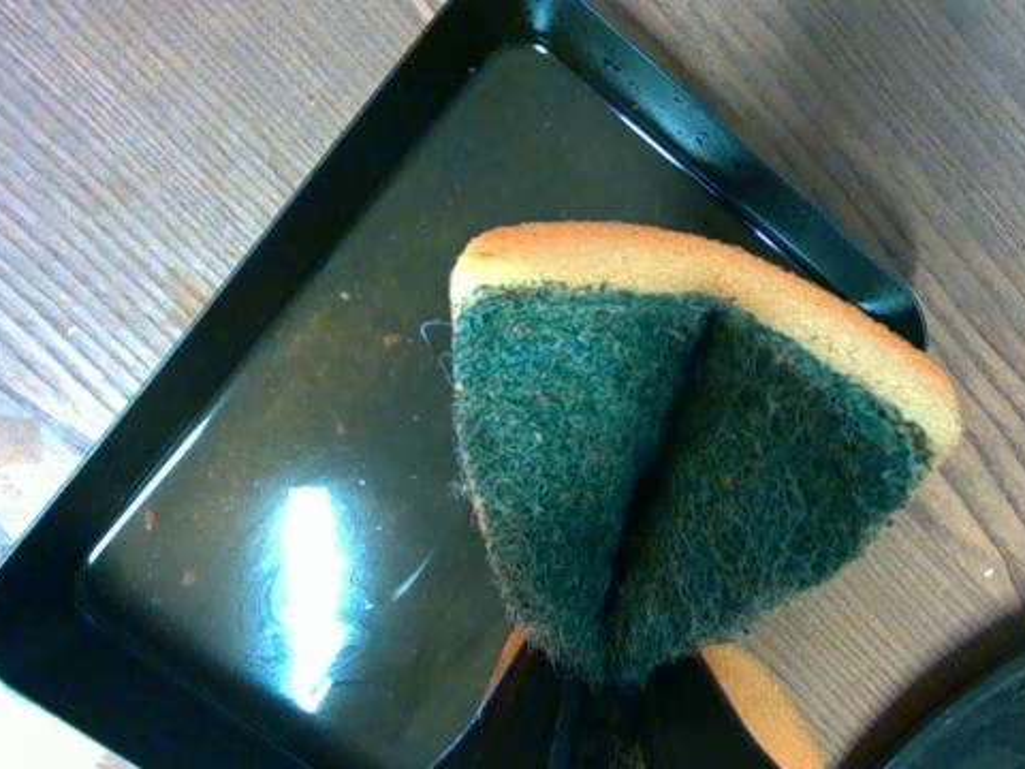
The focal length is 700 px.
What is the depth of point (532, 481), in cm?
7.2
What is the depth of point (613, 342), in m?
0.070
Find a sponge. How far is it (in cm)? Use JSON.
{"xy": [705, 426], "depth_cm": 7.4}
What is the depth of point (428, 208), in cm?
24.6
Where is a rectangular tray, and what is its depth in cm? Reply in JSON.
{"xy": [242, 616], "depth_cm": 25.3}
